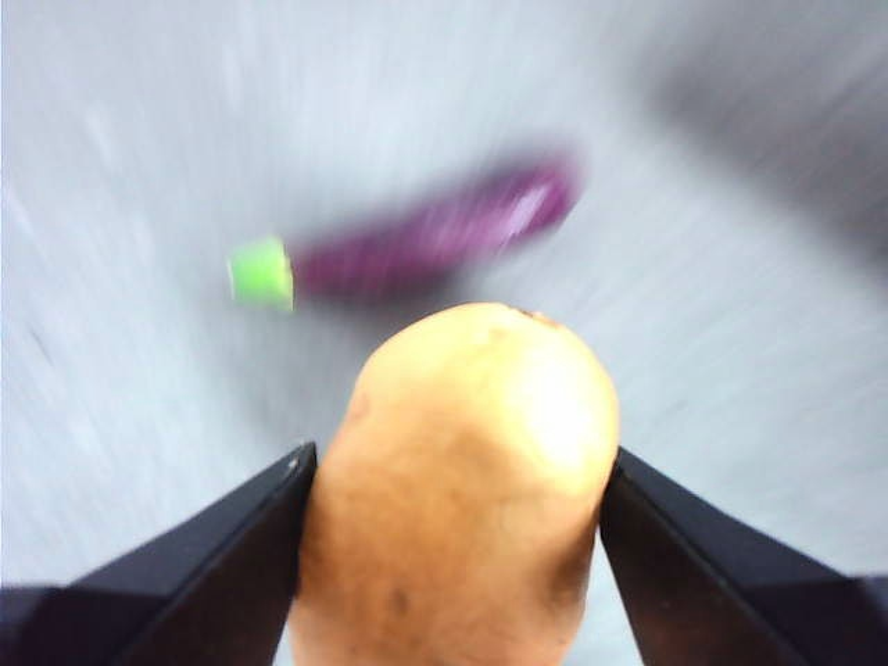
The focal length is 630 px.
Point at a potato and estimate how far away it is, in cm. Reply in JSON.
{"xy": [465, 486], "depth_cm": 9.4}
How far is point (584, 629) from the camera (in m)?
0.277
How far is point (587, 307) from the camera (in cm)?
32.2
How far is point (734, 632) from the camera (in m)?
0.079
